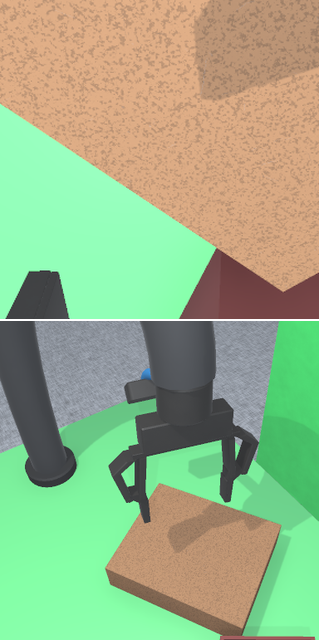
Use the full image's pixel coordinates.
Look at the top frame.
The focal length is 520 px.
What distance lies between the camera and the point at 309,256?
0.854 feet

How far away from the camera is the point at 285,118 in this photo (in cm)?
21.0

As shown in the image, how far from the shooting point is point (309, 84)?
0.199 m

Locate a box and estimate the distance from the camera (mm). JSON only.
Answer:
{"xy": [275, 65], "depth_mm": 196}

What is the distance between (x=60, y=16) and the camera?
195 millimetres

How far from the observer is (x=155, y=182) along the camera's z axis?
0.789ft
